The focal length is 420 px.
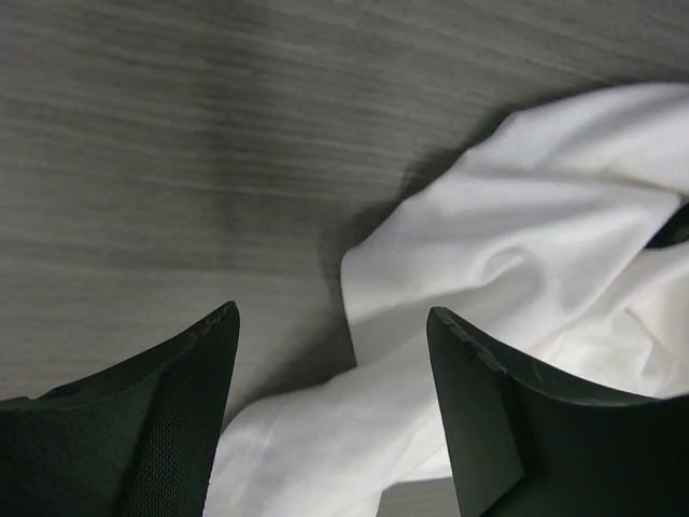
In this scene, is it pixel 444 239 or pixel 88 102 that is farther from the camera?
pixel 444 239

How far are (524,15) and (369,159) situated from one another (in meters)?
0.080

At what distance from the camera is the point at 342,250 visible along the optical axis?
0.178 metres

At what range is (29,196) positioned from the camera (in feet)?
0.450

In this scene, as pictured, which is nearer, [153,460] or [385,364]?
[153,460]

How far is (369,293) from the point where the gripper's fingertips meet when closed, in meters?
0.033

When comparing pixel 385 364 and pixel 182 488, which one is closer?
pixel 182 488

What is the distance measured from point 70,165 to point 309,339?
0.114 m

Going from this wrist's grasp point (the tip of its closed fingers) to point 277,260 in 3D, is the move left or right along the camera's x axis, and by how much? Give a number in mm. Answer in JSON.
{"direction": "left", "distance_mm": 24}

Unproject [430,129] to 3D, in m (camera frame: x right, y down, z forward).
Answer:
(0.033, -0.052, 0.167)

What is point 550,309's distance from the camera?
0.174 m

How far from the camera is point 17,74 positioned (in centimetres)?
12.3

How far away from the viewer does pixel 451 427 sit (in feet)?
0.387

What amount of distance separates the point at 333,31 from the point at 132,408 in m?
0.130

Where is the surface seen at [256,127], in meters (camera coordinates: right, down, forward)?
(-0.031, -0.047, 0.148)

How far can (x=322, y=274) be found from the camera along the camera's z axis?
0.180 metres

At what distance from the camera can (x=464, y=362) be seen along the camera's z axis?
106 mm

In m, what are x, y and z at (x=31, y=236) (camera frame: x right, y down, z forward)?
(-0.107, -0.008, 0.142)

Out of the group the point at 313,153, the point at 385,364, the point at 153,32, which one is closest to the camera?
the point at 153,32

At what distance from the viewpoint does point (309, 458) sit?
0.179m

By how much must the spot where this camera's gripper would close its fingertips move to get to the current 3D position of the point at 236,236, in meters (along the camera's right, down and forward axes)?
(-0.039, -0.028, 0.013)

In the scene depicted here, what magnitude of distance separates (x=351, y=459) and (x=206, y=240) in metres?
0.108

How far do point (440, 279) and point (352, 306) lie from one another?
3.9 centimetres

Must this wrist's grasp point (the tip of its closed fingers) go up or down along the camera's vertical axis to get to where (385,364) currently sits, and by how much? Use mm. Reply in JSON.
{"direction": "down", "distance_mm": 27}

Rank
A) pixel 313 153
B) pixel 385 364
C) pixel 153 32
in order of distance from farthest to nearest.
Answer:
pixel 385 364 > pixel 313 153 > pixel 153 32

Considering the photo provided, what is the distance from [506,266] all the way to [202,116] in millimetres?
131

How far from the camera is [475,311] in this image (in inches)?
6.93
